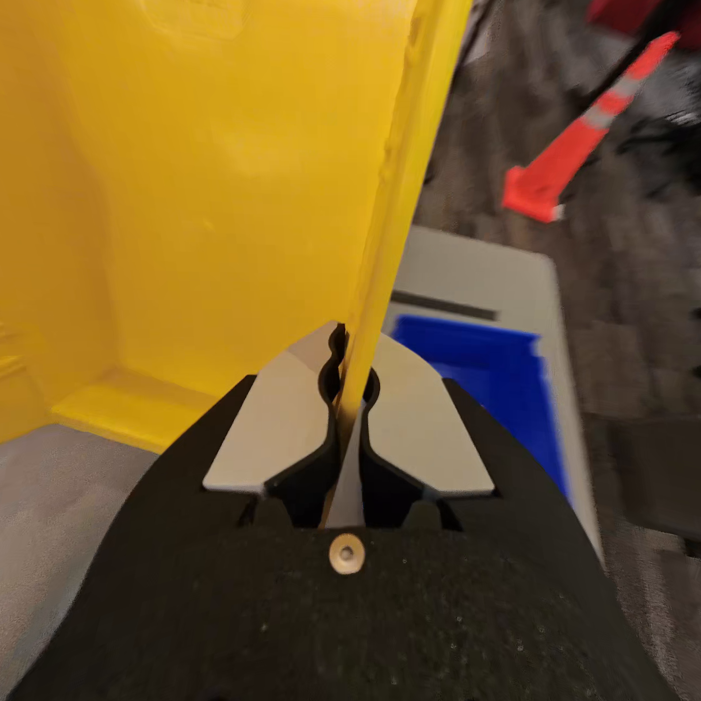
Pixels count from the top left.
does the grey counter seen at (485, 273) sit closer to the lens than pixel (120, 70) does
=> no
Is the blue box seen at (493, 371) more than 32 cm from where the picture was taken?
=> yes
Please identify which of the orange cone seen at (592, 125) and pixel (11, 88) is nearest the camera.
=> pixel (11, 88)
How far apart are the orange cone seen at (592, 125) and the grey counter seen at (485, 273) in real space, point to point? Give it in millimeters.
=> 1392 mm
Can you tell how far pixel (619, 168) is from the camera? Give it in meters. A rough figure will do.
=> 1.99 m
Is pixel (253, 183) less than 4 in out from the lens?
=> no
